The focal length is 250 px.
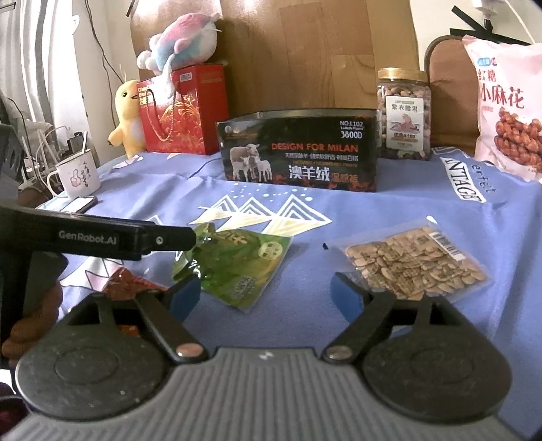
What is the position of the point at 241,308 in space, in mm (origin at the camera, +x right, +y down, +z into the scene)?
(-15, 57, 152)

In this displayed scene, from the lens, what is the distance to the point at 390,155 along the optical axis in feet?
1.203

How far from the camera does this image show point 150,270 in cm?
19.5

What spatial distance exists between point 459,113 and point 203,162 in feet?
1.605

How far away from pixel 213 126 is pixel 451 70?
0.497 metres

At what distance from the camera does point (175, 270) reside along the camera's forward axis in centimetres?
18.8

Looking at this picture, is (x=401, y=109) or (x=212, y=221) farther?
(x=401, y=109)

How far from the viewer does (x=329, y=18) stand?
14.28 inches

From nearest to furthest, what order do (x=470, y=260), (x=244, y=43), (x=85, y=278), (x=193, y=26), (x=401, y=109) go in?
(x=470, y=260), (x=85, y=278), (x=401, y=109), (x=193, y=26), (x=244, y=43)

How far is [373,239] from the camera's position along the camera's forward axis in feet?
0.618

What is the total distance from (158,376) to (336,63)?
1.731 feet

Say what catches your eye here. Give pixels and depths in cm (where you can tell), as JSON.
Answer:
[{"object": "pink bag", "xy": [508, 112]}, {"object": "bench", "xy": [372, 210], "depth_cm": 22.4}, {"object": "nut jar", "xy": [402, 115], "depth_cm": 32.9}, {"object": "red gift bag", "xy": [184, 109], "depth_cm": 47.4}, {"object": "green packet", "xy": [244, 261], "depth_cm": 18.9}, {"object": "black box", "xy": [299, 149], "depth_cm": 27.3}]

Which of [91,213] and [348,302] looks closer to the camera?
[348,302]

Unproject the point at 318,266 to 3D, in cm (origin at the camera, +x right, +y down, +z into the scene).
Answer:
(3.9, 3.4, 17.4)

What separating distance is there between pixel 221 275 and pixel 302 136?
17.3 centimetres

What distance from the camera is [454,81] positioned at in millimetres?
309

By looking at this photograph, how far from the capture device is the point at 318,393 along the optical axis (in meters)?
0.042

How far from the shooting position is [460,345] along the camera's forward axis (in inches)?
1.83
